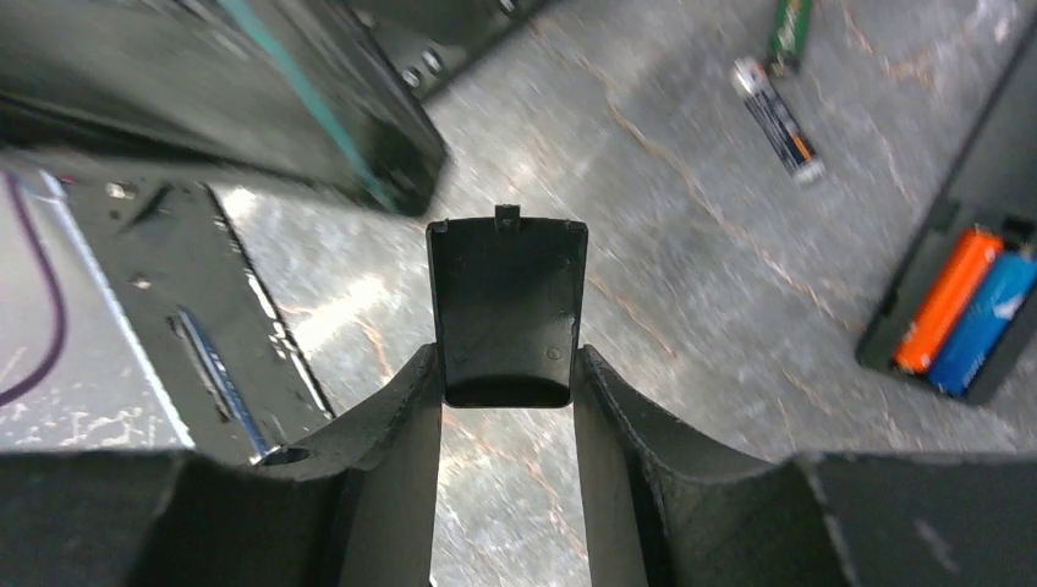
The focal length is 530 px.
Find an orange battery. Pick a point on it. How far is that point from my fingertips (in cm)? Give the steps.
Where the fingertips would meet: at (510, 354), depth ≈ 15.0 cm
Orange battery: at (942, 305), depth ≈ 15.4 cm
Forward = object depth - fingertip depth = 15.4 - 15.0 = 0.4 cm
Right of the fingertips ≈ 12.7 cm
Down from the fingertips ≈ -1.4 cm
Straight-line distance = √(forward² + right² + down²) = √(0.4² + 12.7² + (-1.4)²) = 12.8 cm
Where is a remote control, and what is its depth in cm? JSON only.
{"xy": [966, 184], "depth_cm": 14.6}
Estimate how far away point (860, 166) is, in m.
0.165
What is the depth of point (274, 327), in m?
0.285
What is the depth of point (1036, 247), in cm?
14.3
